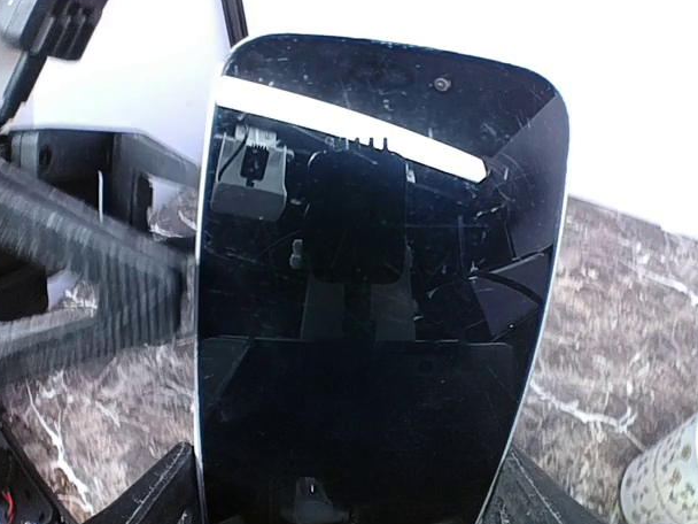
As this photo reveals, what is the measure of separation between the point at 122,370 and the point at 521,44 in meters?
0.682

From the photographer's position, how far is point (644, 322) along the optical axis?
0.381 meters

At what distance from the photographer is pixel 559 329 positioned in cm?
38.9

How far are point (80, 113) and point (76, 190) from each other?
1.597 feet

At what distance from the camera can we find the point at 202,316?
0.072 meters

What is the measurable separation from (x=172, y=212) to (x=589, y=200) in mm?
690

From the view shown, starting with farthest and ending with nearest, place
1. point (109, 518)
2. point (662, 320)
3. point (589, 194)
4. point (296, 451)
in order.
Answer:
1. point (589, 194)
2. point (662, 320)
3. point (296, 451)
4. point (109, 518)

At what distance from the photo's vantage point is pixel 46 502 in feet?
0.848

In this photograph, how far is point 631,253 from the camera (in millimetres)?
463

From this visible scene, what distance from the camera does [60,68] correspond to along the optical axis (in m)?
0.405

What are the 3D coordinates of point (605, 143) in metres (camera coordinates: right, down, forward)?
(0.399, -0.185, 0.505)

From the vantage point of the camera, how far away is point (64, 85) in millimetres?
422

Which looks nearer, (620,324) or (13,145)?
(13,145)

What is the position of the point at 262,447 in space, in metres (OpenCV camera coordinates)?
(-0.019, 0.040, 0.077)

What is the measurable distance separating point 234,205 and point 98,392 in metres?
0.420

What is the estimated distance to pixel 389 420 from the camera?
0.253 feet

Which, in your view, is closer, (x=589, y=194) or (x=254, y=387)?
(x=254, y=387)

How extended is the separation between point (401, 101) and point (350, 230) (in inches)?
1.02

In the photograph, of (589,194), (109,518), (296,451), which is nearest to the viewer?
(109,518)

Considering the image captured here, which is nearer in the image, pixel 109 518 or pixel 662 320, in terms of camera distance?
pixel 109 518

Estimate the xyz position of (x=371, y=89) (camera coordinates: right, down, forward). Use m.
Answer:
(0.004, -0.032, 0.068)

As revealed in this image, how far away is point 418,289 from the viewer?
0.074m

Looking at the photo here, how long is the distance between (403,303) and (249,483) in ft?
0.177
